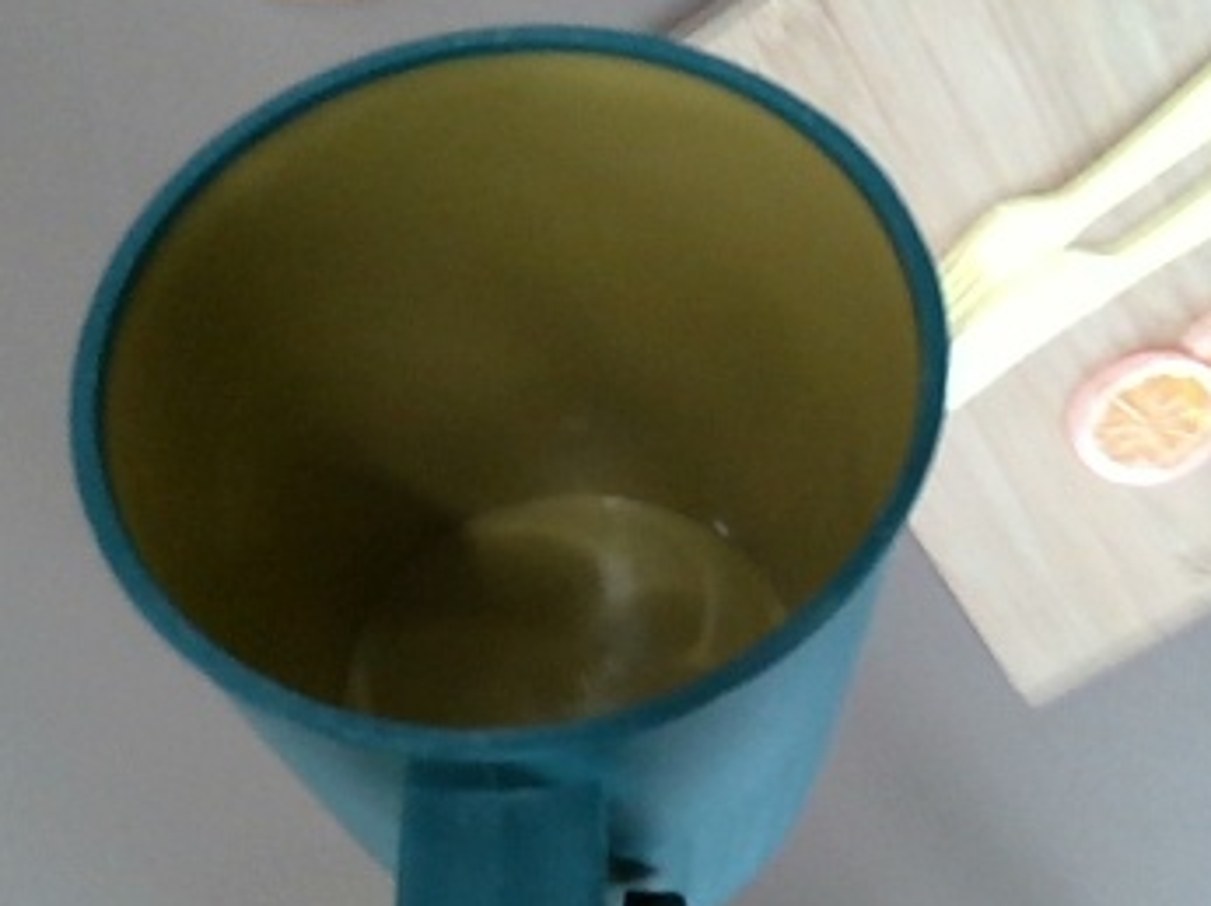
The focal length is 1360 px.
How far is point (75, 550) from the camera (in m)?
0.507
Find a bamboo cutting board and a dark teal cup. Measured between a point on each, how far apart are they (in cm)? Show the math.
Bamboo cutting board: pixel (1016, 12), depth ~ 43.2 cm
Dark teal cup: pixel (512, 386), depth ~ 18.8 cm
Offset across the image ~ 19.9 cm
Depth offset = 43.2 - 18.8 = 24.4 cm
Straight-line distance = sqrt(offset across the image**2 + depth offset**2) = sqrt(19.9**2 + 24.4**2) = 31.5 cm
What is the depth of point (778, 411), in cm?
17.6
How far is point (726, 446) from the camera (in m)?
0.192
